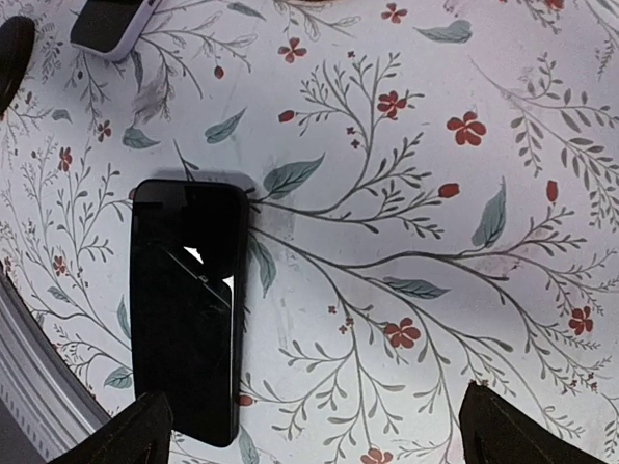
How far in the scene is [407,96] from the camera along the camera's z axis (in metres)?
0.15

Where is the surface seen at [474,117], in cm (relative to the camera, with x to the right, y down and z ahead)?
(7.3, -5.1, 14.1)

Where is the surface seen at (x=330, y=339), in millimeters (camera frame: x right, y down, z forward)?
(10, 50, 160)

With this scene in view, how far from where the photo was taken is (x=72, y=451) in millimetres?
57

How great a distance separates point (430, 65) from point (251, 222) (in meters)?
0.11

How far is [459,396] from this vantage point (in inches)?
5.67

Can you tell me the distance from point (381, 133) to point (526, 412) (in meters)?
0.15

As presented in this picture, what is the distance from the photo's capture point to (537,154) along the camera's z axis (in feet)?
0.44

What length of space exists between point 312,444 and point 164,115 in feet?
0.65

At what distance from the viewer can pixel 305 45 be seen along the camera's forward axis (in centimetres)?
16.1

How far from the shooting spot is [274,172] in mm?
166

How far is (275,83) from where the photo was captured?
0.543 feet

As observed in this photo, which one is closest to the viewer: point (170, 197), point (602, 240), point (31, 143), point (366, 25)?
point (602, 240)

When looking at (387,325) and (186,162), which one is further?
(186,162)

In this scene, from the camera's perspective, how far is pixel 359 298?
0.16 metres

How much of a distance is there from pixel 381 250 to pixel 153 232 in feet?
0.39

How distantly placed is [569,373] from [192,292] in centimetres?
19.2

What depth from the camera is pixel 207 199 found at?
0.548ft

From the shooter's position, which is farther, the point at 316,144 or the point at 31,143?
the point at 31,143

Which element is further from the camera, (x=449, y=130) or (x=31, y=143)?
(x=31, y=143)

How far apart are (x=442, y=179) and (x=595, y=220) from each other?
0.08 m

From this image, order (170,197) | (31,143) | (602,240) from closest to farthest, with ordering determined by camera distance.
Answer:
(602,240) < (170,197) < (31,143)

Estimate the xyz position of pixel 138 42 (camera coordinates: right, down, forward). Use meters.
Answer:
(-0.112, -0.125, 0.191)
